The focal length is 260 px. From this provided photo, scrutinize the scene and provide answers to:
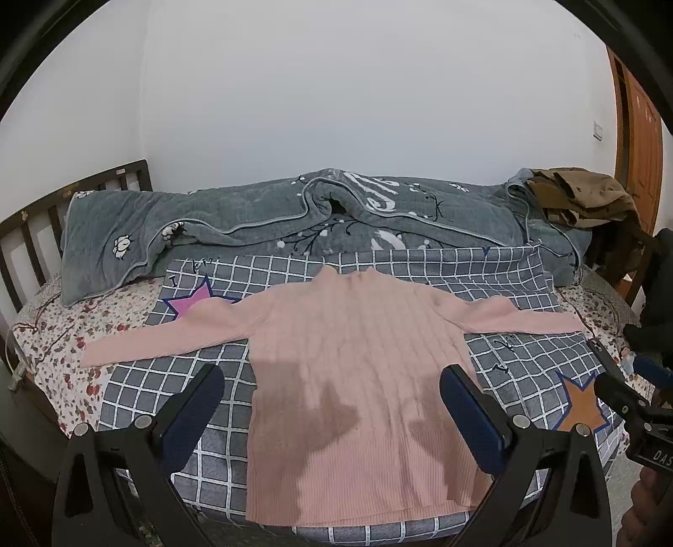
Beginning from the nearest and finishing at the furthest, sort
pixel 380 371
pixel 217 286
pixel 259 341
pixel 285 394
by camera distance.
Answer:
1. pixel 285 394
2. pixel 380 371
3. pixel 259 341
4. pixel 217 286

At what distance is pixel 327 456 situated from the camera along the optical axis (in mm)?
265

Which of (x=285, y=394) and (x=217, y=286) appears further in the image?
(x=217, y=286)

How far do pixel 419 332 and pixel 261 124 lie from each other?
3.015 feet

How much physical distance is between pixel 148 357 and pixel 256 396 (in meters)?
0.226

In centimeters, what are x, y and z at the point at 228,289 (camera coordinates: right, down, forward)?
(-23.3, -0.8, 54.5)

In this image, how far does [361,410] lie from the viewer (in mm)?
310

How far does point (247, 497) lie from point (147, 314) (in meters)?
0.443

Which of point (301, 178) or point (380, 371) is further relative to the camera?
point (301, 178)

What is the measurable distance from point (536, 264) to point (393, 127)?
689 mm

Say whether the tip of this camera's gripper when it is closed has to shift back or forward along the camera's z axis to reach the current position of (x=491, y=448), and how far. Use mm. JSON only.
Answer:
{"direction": "back", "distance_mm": 70}

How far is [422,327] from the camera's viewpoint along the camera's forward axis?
44.8cm

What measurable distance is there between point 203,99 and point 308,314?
39.41 inches

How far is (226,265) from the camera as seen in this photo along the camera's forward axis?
57.1 centimetres

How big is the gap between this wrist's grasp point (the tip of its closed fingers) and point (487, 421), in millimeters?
82

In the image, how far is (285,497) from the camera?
226 millimetres

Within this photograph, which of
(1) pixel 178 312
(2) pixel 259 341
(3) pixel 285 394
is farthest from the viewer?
(1) pixel 178 312

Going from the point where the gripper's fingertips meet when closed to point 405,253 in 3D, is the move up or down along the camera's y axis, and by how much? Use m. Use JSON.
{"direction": "up", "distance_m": 0.131}

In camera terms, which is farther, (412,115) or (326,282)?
(412,115)

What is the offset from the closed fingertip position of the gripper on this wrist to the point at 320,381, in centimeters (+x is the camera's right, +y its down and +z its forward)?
(-1.6, 9.0, 21.7)

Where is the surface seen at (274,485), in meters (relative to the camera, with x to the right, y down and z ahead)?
(-0.069, 0.228, 0.238)

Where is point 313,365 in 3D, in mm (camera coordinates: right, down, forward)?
(-28, 107, 373)

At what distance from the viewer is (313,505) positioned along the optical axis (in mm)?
219

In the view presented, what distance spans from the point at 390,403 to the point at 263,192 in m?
0.639

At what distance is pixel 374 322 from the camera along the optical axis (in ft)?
1.519

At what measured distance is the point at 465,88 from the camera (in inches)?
26.44

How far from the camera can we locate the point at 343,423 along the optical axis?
0.974 ft
